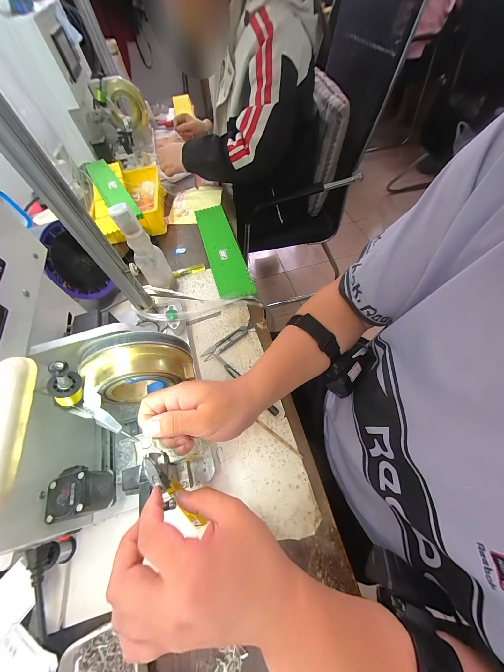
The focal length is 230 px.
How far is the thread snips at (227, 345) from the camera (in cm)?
45.3
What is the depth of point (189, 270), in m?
0.55
